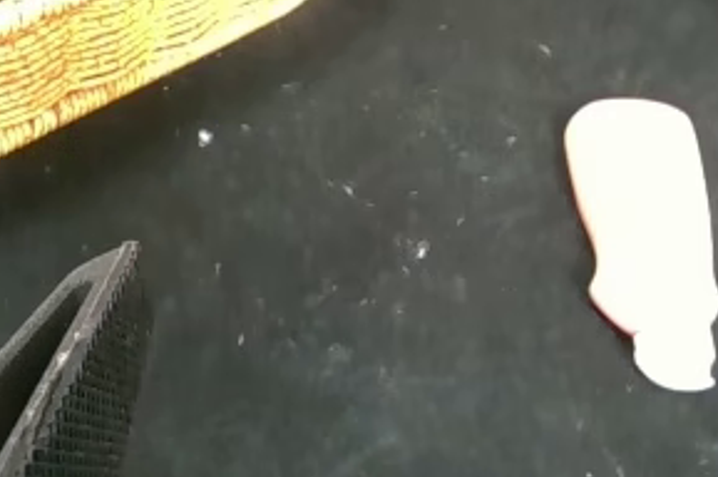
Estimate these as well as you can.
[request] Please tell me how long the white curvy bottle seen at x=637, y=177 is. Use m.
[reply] 0.116m
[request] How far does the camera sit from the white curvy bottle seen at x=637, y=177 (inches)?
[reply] 12.2in
